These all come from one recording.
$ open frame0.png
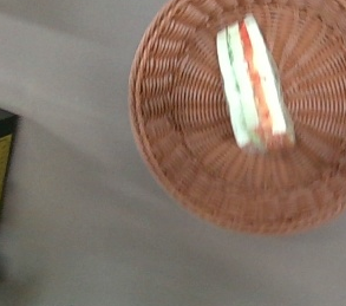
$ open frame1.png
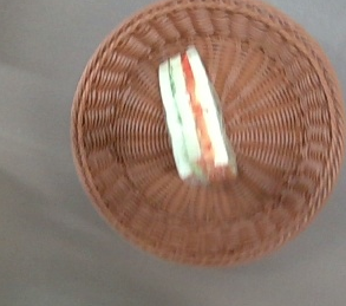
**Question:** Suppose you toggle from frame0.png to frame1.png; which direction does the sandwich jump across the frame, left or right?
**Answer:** left

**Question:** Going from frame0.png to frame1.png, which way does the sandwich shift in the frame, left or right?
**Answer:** left

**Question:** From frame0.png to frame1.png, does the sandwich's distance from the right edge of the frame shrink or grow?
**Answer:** grow

